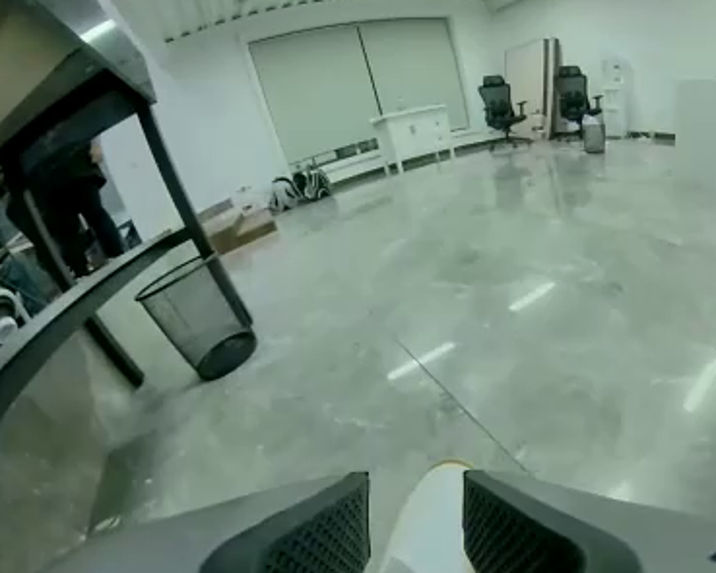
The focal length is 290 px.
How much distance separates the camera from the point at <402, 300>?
Around 74.0 centimeters.
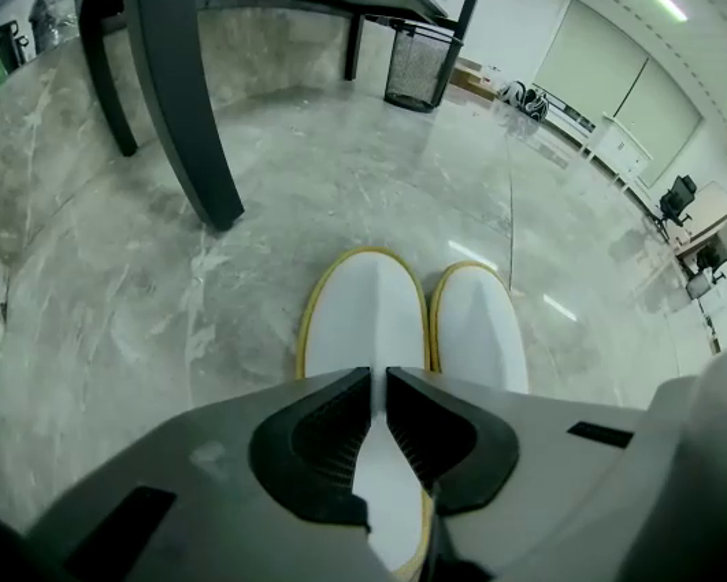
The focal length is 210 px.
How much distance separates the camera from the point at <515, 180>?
Around 39.2 centimeters.
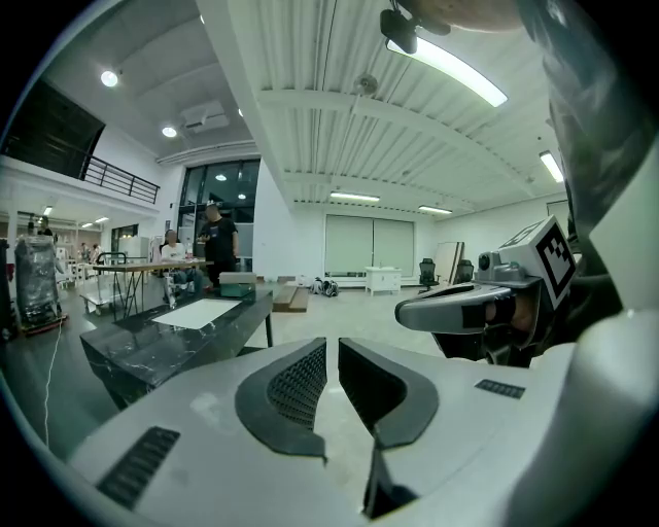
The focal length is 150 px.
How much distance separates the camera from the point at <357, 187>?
Around 336.7 centimeters.
